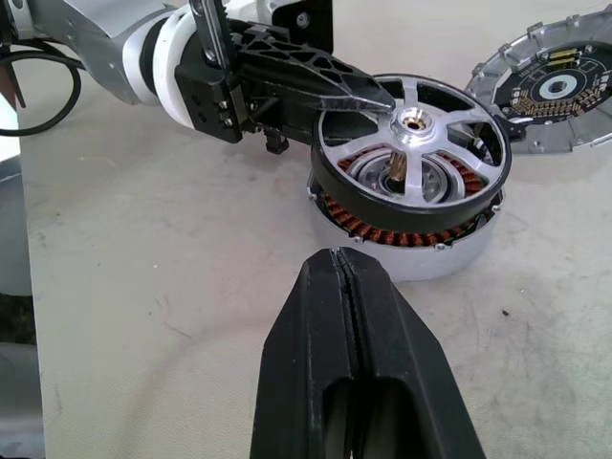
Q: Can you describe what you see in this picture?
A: A robot arm's black gripper holds a spoked metal rotor over a round motor base with copper windings on a light tabletop, while another black gripper points in from the bottom and a round circuit board in a metal ring lies at the upper right.
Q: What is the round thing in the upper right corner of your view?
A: It is a dark circuit board set in a round metal ring.
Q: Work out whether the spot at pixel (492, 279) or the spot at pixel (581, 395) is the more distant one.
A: the spot at pixel (492, 279)
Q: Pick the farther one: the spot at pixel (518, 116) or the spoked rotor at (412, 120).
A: It would be the spot at pixel (518, 116).
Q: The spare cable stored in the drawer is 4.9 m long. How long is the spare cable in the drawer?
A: 4.9 m
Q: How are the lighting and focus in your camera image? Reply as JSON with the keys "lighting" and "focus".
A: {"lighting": "bright", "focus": "mostly clear, slightly soft"}
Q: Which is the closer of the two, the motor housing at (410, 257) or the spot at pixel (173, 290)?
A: The motor housing at (410, 257) is closer.
